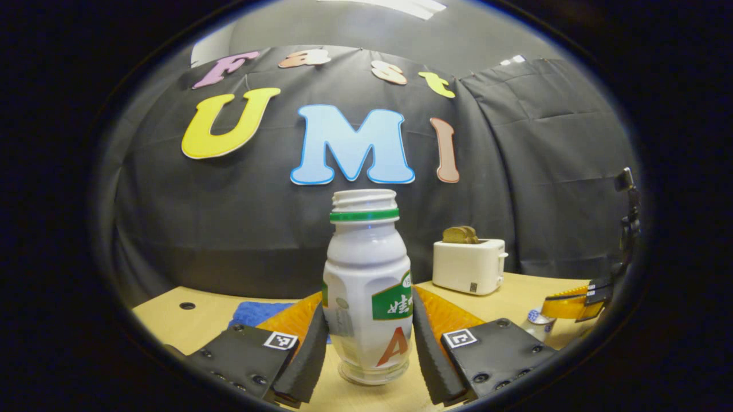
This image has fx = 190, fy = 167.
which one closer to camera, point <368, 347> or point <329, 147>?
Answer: point <368, 347>
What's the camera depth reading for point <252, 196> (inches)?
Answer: 16.7
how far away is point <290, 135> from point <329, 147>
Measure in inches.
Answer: 4.9
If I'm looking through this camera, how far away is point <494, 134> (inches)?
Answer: 30.5
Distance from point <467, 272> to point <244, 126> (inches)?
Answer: 32.2
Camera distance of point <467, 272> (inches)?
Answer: 17.6
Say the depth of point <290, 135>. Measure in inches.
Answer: 18.1
